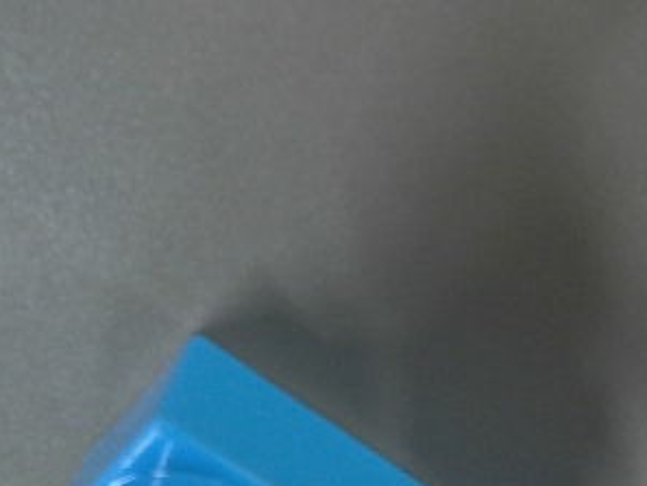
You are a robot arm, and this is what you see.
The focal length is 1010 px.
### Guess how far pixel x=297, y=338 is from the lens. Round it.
15 centimeters

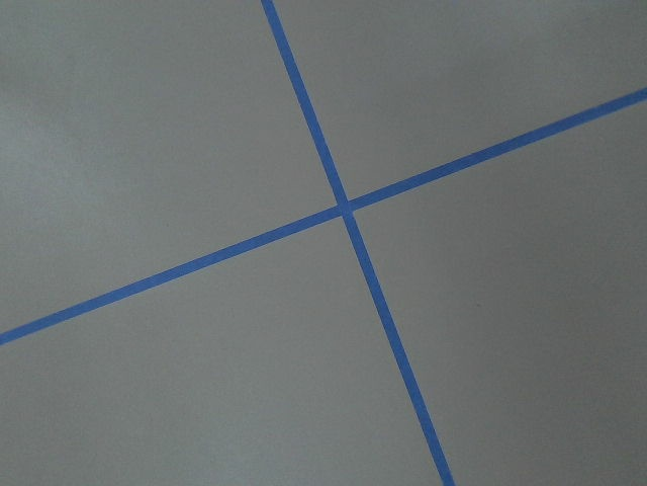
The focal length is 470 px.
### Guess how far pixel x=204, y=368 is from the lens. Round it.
43 centimeters

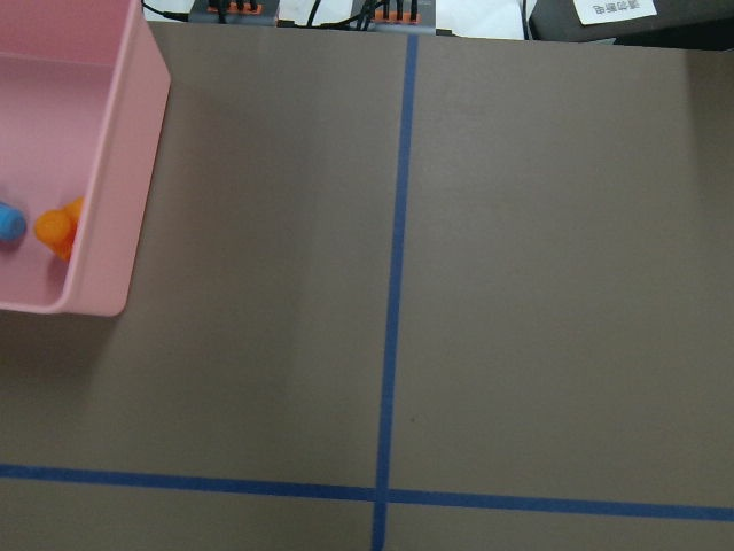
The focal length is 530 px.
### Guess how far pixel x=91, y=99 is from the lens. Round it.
47 centimeters

